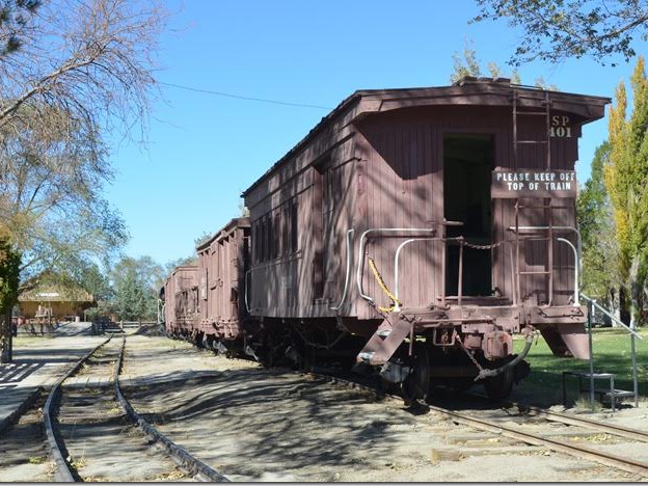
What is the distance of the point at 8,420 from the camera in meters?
11.7

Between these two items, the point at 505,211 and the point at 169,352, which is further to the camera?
the point at 169,352

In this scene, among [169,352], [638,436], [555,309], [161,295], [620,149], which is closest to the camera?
[638,436]

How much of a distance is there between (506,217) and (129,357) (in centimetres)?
2148

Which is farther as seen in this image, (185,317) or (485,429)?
(185,317)

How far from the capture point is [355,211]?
10886 mm

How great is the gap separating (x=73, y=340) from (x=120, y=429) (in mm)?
39457

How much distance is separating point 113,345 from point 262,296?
25.9 metres

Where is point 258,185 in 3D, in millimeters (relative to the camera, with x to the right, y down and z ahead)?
(-1511, -1321, 18989)

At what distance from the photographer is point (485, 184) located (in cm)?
1286

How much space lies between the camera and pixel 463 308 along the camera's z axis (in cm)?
1036

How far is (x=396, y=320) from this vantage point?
10.2 metres

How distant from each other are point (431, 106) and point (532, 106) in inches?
52.5

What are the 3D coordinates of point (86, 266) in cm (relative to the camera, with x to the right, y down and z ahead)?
(-1309, 129, 4562)

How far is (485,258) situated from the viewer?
12.7 meters

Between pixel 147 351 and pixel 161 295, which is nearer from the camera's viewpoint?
pixel 147 351

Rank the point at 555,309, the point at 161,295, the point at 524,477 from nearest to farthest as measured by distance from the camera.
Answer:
the point at 524,477, the point at 555,309, the point at 161,295

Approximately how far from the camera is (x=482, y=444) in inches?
346

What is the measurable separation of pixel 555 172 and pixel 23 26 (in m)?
7.31

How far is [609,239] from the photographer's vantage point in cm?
5402

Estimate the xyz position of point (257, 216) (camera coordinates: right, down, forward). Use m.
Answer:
(-1.55, -0.61, 19.19)

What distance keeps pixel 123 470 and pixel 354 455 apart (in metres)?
2.38

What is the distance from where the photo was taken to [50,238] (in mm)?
42739
